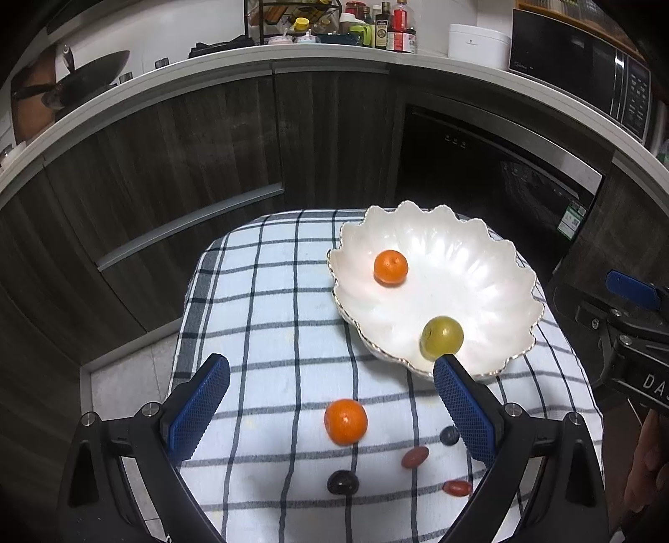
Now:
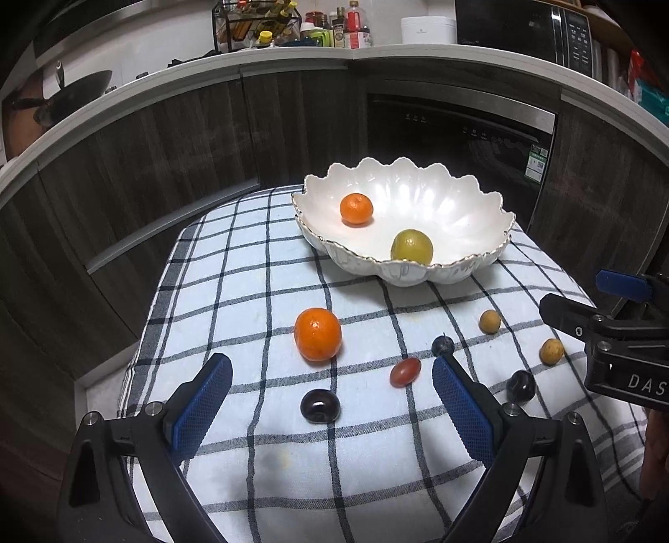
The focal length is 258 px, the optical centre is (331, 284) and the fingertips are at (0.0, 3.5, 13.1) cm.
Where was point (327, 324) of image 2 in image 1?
[356, 420]
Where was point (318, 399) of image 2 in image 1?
[342, 479]
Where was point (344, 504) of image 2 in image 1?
out of view
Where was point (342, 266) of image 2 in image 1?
[372, 352]
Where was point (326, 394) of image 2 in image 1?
[348, 476]
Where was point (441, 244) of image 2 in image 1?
[468, 315]
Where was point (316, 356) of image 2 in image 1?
[342, 441]
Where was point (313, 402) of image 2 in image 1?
[337, 482]
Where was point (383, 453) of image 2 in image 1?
[386, 518]
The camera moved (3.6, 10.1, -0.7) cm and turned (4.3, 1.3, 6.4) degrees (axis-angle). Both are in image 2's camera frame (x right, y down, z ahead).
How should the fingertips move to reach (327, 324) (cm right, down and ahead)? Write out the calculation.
Match in image 1: (356, 420)
Lens distortion: too large to triangulate
Depth ≈ 20.0 cm
Right of the camera = (x - centre x) · depth / focal length = (327 - 331) · 20.0 / 258 = -0.3 cm
Down from the camera = (y - centre y) · depth / focal length = (324 - 284) · 20.0 / 258 = 3.1 cm
From the fingertips = (right, down, depth) - fingertips = (-0.3, 3.1, 20.0) - (0.0, 3.5, 13.1) = (-0.3, -0.4, 6.9) cm
Would the fingertips close on that exact spot? no
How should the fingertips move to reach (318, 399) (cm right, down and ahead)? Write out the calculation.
Match in image 1: (342, 479)
Lens distortion: too large to triangulate
Depth ≈ 17.0 cm
Right of the camera ≈ -0.9 cm
Down from the camera ≈ 8.2 cm
From the fingertips = (right, down, depth) - fingertips = (-0.9, 8.2, 17.0) - (0.0, 3.5, 13.1) = (-0.9, 4.7, 3.9) cm
Would the fingertips close on that exact spot? no
